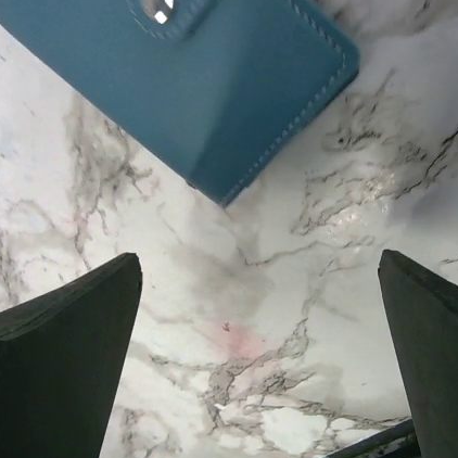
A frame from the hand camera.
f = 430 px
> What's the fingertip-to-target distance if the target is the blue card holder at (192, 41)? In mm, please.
74 mm
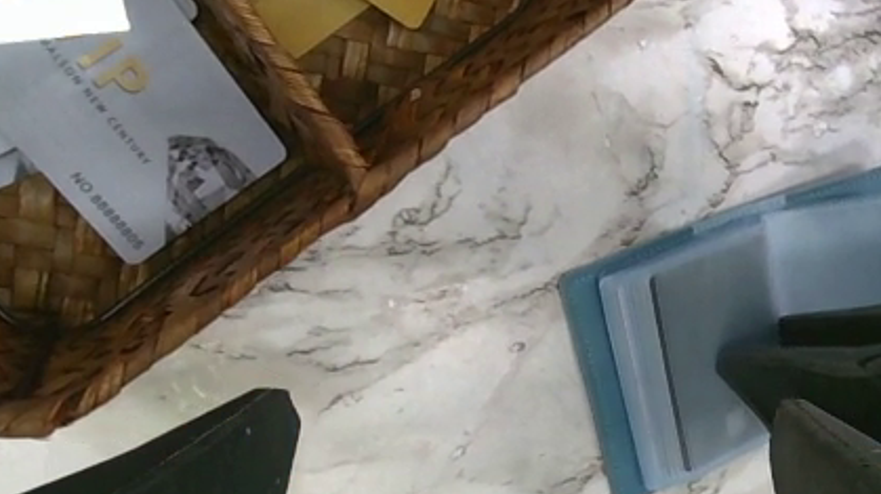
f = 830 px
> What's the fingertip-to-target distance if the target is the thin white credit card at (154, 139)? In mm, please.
142 mm
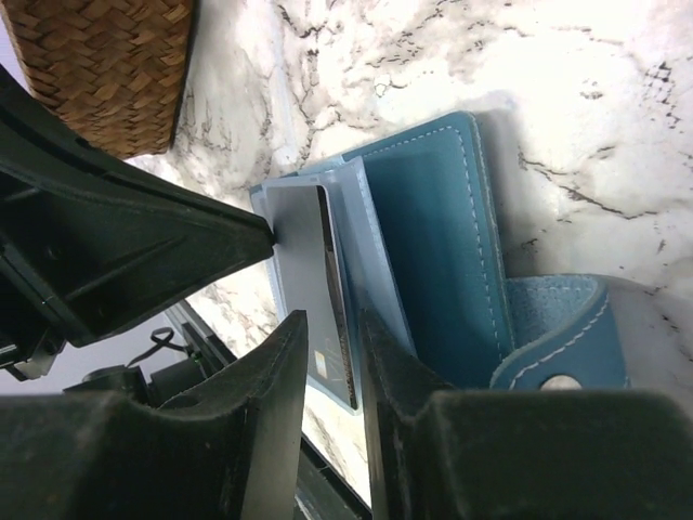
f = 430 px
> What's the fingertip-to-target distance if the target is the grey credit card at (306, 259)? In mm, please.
28 mm
